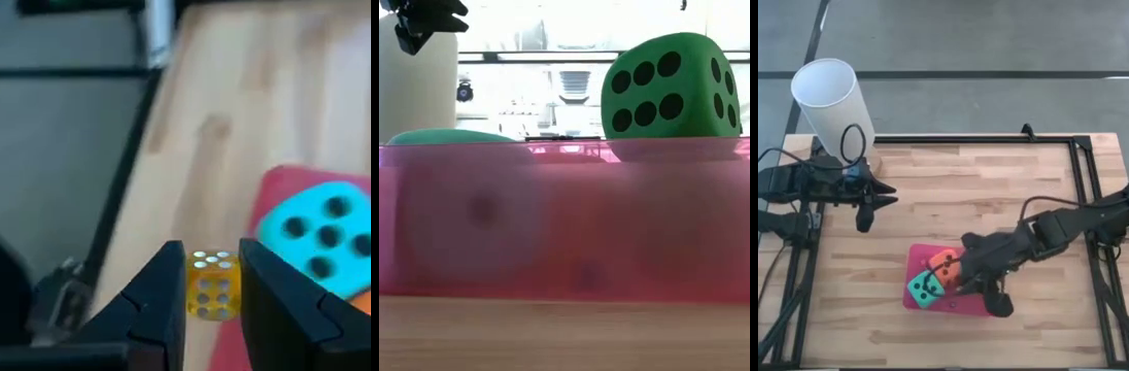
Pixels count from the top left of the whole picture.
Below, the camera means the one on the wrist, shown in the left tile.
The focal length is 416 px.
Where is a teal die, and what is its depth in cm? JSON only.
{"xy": [332, 232], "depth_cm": 28.6}
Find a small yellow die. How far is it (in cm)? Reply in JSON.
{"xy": [211, 290], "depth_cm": 9.8}
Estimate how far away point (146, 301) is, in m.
0.071
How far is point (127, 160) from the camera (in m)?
0.465
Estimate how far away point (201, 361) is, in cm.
34.4
